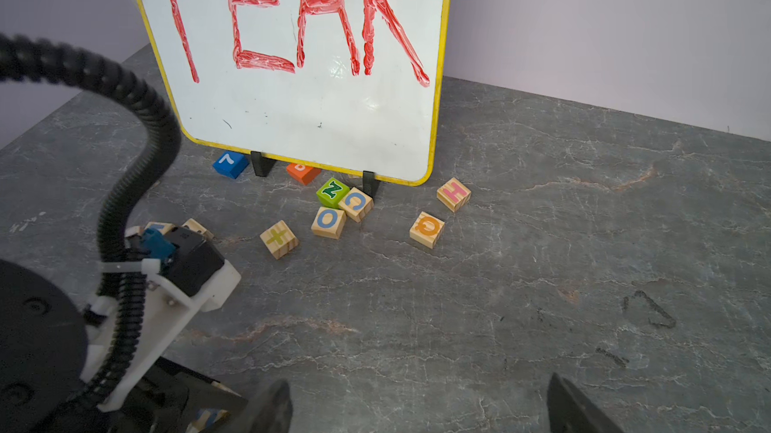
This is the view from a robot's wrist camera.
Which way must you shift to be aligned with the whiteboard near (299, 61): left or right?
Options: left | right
left
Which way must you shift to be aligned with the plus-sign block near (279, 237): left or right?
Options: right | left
left
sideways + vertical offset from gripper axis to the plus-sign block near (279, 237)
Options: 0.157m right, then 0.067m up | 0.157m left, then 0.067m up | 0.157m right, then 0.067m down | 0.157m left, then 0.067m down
0.157m left, then 0.067m down
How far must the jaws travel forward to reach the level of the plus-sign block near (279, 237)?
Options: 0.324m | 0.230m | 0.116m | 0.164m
0.230m
